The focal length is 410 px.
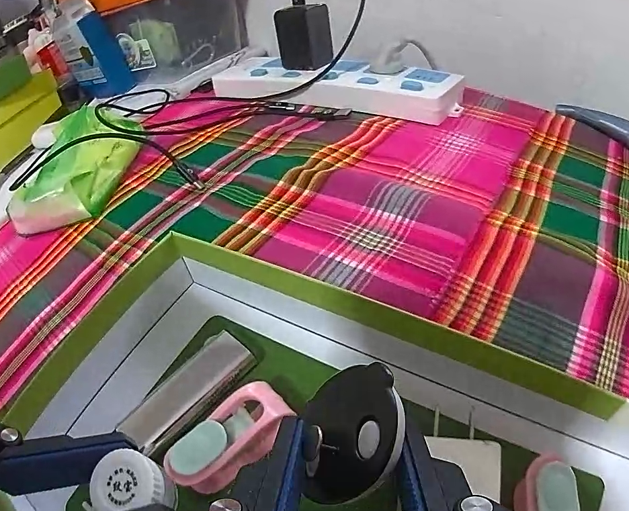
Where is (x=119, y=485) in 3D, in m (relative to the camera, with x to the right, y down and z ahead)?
(-0.065, 0.070, 0.107)

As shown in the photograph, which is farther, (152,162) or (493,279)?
(152,162)

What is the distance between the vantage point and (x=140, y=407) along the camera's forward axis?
15.0 centimetres

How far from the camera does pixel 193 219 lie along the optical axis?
0.834 feet

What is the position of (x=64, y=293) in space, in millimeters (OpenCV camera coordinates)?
(-162, 18, 232)

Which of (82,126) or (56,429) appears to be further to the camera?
(82,126)

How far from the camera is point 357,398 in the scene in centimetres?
10.8

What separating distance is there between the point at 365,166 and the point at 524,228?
115 mm

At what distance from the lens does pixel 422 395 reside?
147 millimetres

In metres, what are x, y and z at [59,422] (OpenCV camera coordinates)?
(-0.117, 0.069, 0.150)

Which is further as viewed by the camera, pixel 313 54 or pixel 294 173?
pixel 313 54

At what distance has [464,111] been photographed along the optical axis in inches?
13.26

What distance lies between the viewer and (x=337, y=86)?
34.5cm

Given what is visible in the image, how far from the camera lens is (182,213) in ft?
0.852

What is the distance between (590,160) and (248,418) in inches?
12.17

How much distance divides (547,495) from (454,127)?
0.287 metres

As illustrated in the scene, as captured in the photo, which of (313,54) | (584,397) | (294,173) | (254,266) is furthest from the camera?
(313,54)

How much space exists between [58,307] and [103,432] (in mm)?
108

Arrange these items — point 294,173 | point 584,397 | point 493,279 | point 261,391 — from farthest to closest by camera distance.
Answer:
point 294,173
point 493,279
point 261,391
point 584,397

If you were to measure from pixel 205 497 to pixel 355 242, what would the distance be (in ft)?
0.478

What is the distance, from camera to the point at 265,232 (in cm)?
23.6

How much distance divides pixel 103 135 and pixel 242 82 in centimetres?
16.8

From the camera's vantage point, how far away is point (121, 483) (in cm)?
10.7
